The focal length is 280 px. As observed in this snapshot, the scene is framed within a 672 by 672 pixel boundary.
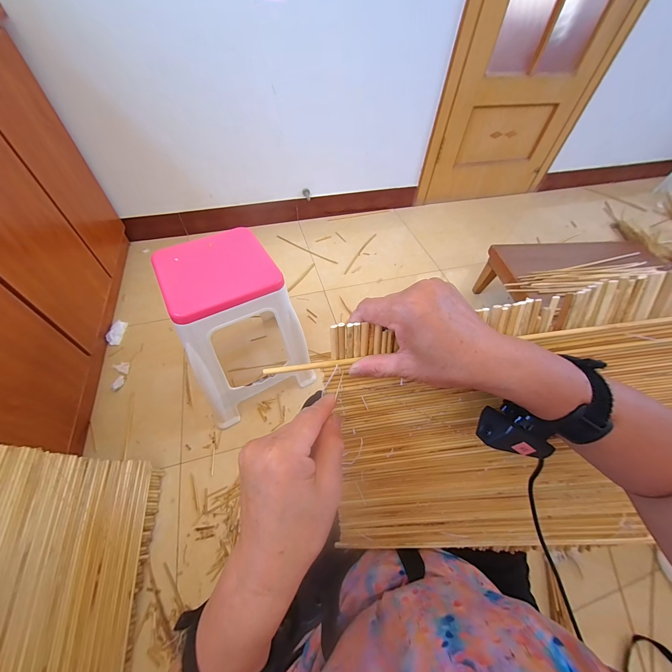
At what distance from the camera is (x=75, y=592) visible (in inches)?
20.90

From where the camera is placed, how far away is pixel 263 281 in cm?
68.8

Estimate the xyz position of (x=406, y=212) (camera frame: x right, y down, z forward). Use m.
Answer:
(0.417, -0.732, 1.683)

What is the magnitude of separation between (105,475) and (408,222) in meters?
1.683

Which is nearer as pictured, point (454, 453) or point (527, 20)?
point (454, 453)

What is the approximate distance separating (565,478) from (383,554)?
0.882 ft

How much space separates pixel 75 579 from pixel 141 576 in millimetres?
151

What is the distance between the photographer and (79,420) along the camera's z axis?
0.810 meters

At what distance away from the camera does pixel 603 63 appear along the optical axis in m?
1.322

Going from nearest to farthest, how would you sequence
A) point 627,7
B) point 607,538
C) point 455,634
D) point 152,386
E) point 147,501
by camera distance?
1. point 455,634
2. point 607,538
3. point 147,501
4. point 152,386
5. point 627,7

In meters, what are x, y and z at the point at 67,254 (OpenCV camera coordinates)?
(-0.840, -0.255, 0.887)

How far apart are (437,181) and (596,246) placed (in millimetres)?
842

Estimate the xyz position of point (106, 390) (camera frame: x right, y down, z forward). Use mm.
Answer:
(-743, 176, 918)

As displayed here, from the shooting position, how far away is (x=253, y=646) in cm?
18.3

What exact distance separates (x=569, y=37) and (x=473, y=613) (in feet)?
7.157

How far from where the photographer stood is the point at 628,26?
1.218 m

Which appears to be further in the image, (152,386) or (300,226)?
(300,226)

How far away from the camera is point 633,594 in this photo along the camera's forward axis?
26.33 inches

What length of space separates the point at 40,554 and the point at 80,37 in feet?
4.977

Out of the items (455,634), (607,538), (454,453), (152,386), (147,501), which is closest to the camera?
(455,634)

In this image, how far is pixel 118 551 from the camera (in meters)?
0.621

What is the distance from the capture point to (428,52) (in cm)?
118.7

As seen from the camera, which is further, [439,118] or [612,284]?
[439,118]
